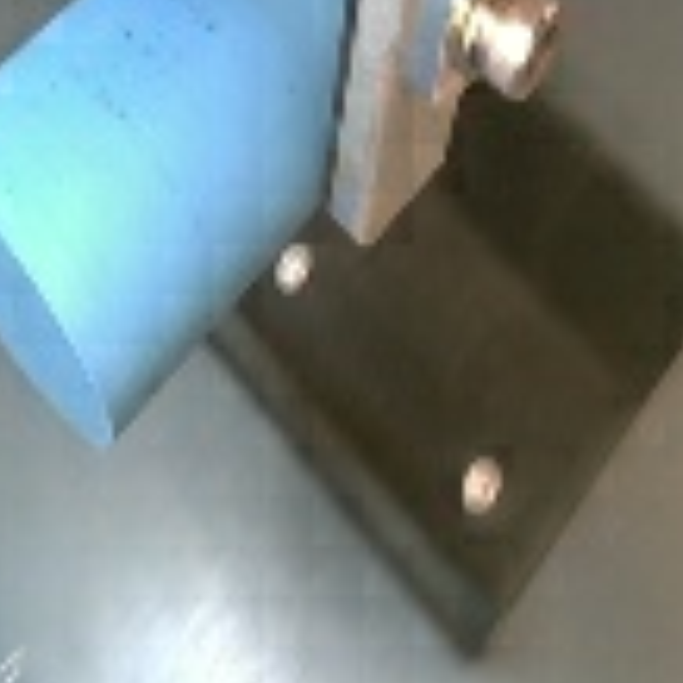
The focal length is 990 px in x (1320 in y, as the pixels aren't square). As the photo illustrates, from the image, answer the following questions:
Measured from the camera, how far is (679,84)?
330mm

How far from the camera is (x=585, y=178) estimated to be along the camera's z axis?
29.0cm

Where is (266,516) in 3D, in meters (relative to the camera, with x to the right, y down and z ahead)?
(-0.024, 0.041, 0.309)

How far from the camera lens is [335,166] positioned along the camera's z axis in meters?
0.145

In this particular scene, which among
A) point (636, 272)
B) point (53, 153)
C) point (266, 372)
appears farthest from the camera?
point (636, 272)

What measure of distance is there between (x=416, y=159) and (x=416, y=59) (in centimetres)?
1.9

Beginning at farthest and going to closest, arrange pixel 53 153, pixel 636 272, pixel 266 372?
pixel 636 272, pixel 266 372, pixel 53 153

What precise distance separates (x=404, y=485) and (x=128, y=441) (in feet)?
0.291

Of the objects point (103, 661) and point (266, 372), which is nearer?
point (266, 372)

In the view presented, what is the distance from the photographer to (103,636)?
30.4 cm

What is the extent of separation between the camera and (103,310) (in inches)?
4.79

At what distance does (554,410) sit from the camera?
0.997ft

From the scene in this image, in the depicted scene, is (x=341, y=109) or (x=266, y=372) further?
(x=266, y=372)

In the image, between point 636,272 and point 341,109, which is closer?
point 341,109

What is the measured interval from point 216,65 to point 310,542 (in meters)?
0.189

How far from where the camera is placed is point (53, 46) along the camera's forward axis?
13.1 centimetres

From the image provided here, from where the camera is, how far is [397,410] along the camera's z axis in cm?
30.6

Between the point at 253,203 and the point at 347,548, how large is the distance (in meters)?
0.181

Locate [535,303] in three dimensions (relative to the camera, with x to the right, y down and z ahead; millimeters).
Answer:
(58, -9, 310)

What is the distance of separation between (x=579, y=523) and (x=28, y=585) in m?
0.170

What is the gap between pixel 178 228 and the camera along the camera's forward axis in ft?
0.417

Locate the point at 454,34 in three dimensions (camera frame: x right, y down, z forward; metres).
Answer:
(0.013, -0.027, 0.117)

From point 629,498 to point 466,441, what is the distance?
0.157 feet
